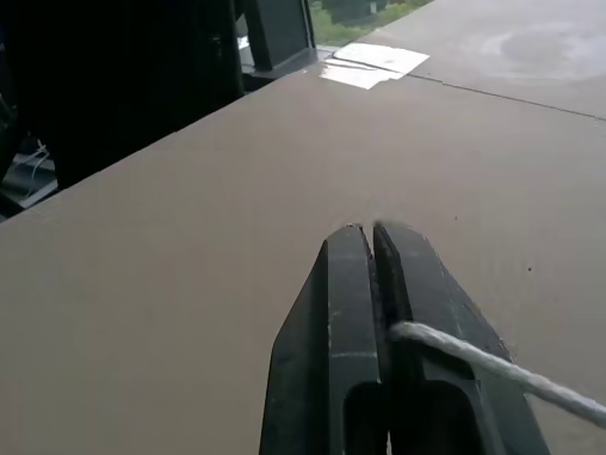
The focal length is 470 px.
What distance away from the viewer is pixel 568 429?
9.4 cm

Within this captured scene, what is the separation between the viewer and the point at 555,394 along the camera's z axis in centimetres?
5.3

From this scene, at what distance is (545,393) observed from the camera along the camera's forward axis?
0.181 ft

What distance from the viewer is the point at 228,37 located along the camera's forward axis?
652mm
